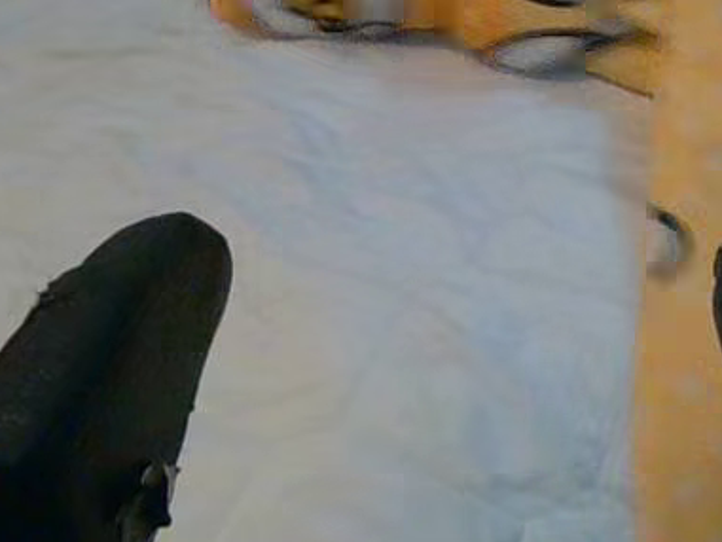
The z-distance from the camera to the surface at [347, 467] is 35.3 centimeters.
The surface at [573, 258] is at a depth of 38.6 centimeters.
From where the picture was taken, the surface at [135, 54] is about 72.2 centimeters away.
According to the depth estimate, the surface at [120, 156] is 58.9 centimeters from the camera.
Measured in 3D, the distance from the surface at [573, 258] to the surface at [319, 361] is 13.7 centimeters.
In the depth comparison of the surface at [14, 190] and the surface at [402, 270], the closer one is the surface at [402, 270].
